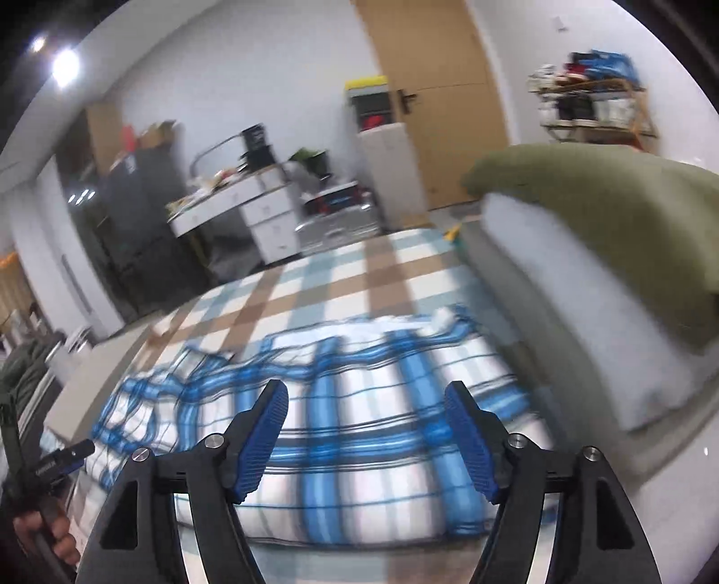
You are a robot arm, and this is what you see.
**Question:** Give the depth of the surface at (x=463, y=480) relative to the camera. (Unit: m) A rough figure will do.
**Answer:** 0.13 m from the camera.

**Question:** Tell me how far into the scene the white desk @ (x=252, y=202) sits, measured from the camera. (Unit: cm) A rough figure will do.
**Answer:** Roughly 147 cm from the viewpoint.

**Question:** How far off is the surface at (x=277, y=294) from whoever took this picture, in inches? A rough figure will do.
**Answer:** Approximately 19 in.

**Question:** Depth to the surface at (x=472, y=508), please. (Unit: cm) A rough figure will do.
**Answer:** I'd say 11 cm.

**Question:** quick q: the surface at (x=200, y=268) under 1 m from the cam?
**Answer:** no

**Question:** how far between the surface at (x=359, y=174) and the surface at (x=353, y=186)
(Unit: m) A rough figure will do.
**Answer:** Close to 0.52 m.

